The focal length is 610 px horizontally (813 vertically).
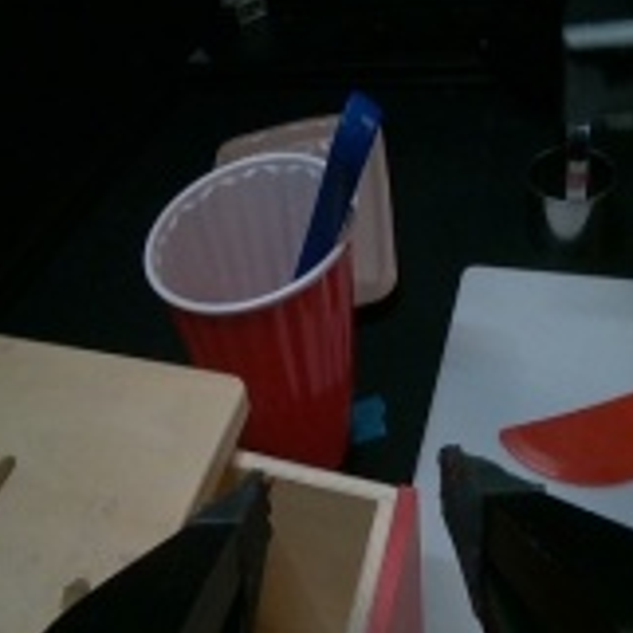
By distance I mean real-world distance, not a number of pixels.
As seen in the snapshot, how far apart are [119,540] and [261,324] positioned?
0.281 feet

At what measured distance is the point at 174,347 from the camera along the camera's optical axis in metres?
0.401

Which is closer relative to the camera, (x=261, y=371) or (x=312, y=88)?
(x=261, y=371)

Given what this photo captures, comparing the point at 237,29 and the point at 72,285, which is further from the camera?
the point at 237,29

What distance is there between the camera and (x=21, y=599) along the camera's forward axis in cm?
17.2

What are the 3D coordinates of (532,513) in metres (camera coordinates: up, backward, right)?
(-0.026, -0.103, 0.038)

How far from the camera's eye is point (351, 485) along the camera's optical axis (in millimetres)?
186

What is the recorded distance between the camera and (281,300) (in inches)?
9.27

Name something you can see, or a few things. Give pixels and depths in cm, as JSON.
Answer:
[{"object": "wooden box", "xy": [37, 513], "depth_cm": 19.1}]

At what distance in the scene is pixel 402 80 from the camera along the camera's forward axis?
22.04 inches

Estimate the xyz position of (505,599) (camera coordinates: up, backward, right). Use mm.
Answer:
(-42, -115, 37)

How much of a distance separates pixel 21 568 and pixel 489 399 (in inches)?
8.83

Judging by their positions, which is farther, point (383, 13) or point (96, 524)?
point (383, 13)

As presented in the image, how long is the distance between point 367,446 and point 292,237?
0.291 feet

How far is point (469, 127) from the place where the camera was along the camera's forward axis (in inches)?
19.34

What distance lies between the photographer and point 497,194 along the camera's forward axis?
0.428 m

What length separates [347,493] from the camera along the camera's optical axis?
185mm

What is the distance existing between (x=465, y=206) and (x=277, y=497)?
276mm
